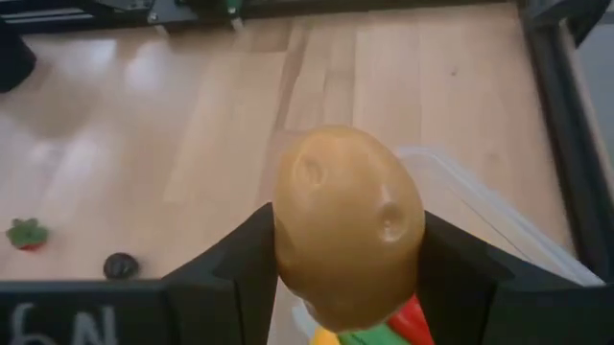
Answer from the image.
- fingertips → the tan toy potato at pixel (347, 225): 1.2 in
